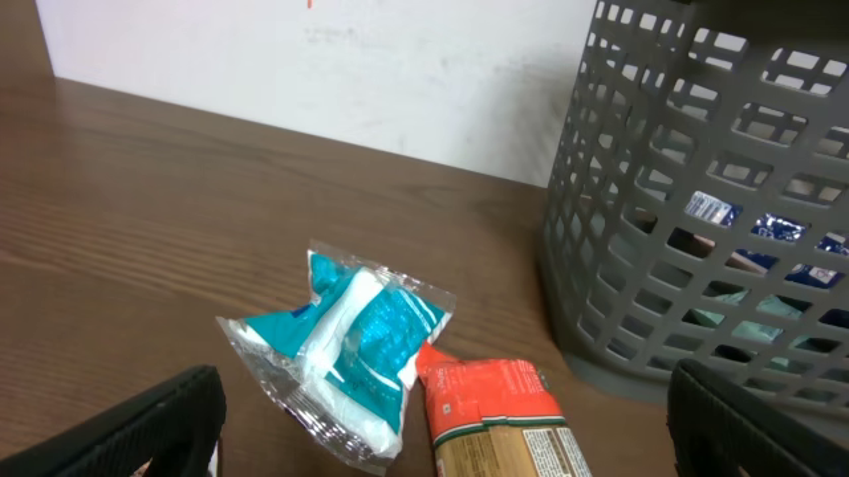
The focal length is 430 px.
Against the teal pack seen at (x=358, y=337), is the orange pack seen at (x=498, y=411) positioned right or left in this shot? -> right
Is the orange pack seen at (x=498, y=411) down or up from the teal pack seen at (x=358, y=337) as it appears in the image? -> down
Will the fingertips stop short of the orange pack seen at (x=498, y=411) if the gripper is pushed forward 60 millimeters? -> yep
